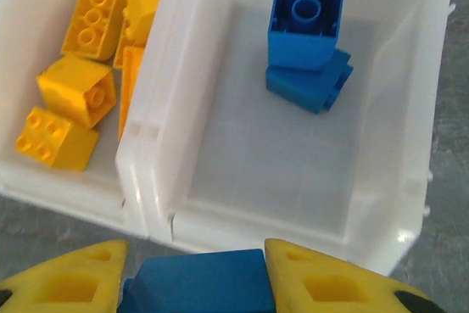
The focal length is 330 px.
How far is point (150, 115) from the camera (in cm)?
15.8
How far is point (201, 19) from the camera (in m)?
0.18
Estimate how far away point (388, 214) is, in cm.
13.1
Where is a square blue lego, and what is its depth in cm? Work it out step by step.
Position in the image: (308, 2)
Opposite edges: (270, 17), (339, 26)
Size in pixels = sqrt((339 - 270)^2 + (26 - 17)^2) = 70 px
Physical size: about 3.2 cm
Distance from the camera = focal length * physical size / size in pixels = 330 * 3.2 / 70 = 15.1 cm
